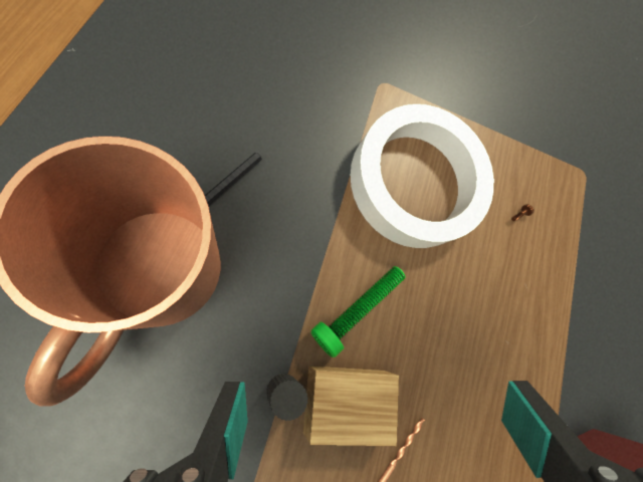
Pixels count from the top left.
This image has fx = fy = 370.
Quick one: depth of the mug near <102, 251>? No need to be exact.
Approx. 22 cm.
Is the spot at pixel <515, 48> at less than 15 cm from the camera? Write 1 for yes and 0 for no.
0
What's the 3D distance the block near <351, 407> to the spot at pixel <466, 25>? No need to be exact.
Approx. 33 cm.
Camera-to-bolt near <356, 312> range? No need to be exact.
Approx. 24 cm.
camera to the cap near <286, 397> longer than camera to the spot at pixel <466, 25>? Write 1 for yes and 0 for no.
0
How far away from the viewer does the block near <351, 407> sit? No need to be exact.
Approx. 22 cm.
depth from camera for the spot at pixel <361, 328>
No need to be exact.
Approx. 25 cm.
